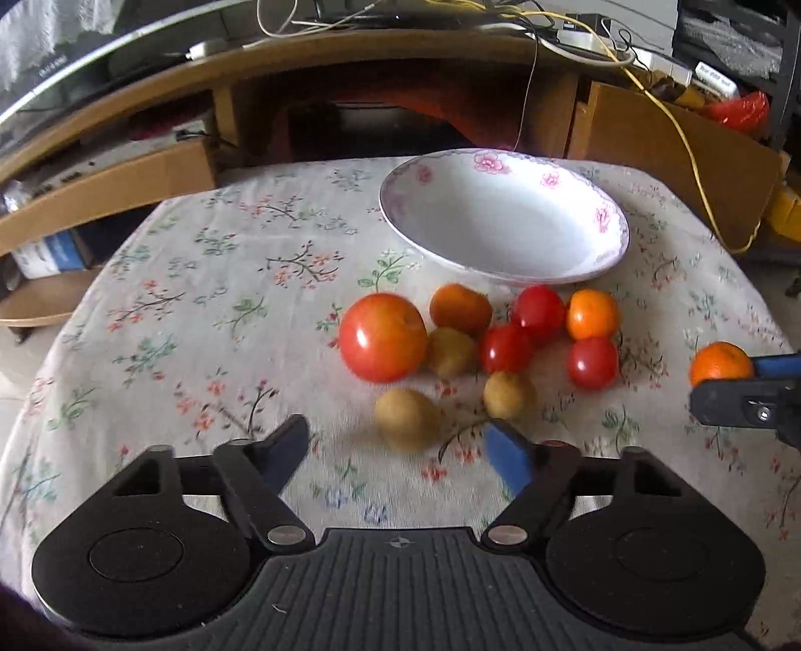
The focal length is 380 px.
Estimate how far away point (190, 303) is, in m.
0.222
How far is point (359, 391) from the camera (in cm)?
18.6
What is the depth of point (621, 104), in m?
0.313
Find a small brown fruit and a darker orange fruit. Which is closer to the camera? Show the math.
Small brown fruit: pixel (408, 418), depth ~ 15.3 cm
Darker orange fruit: pixel (460, 308), depth ~ 19.1 cm
Compare the depths: 15.3 < 19.1
Closer: small brown fruit
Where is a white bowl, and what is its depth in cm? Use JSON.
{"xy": [395, 210], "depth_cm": 24.9}
